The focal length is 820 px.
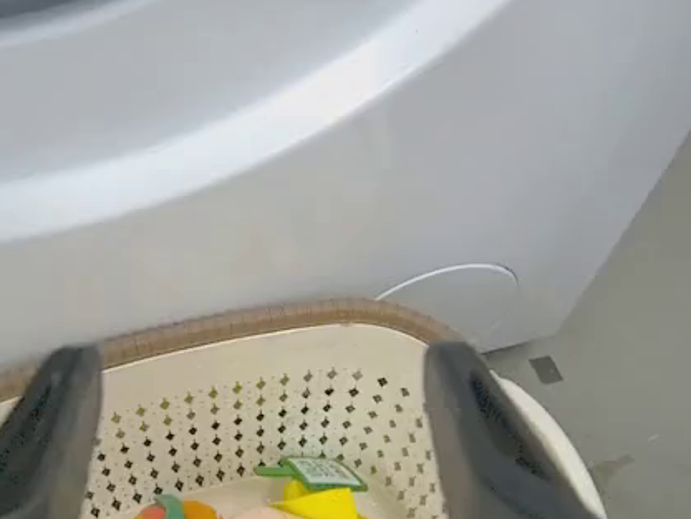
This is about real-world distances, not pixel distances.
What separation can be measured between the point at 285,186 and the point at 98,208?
7.5 centimetres

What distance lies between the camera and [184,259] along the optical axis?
1.141ft

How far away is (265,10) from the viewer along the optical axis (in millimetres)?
288

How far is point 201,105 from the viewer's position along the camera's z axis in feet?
1.009

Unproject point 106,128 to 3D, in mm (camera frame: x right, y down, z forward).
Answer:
(-91, -49, 301)

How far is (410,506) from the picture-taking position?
0.472 m

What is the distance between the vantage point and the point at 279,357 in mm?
410

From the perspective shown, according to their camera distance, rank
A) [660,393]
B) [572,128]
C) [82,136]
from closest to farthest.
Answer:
[82,136] → [572,128] → [660,393]

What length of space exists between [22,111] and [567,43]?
206 mm

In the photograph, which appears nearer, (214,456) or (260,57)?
(260,57)

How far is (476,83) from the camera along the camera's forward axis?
32.5cm

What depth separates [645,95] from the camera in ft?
1.208

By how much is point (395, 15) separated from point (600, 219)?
195 millimetres

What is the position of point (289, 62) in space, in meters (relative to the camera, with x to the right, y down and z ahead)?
(-0.023, -0.073, 0.307)

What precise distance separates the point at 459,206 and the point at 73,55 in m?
0.189

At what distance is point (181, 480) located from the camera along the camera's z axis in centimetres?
46.2

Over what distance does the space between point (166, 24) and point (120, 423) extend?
0.712ft

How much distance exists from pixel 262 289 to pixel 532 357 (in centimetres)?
26.4

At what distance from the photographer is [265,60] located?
0.303m

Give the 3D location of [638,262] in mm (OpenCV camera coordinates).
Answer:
(222, 4, 642)

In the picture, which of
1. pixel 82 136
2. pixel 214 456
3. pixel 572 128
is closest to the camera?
pixel 82 136

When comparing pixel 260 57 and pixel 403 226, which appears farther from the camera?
pixel 403 226

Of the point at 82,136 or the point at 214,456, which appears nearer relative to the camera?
the point at 82,136
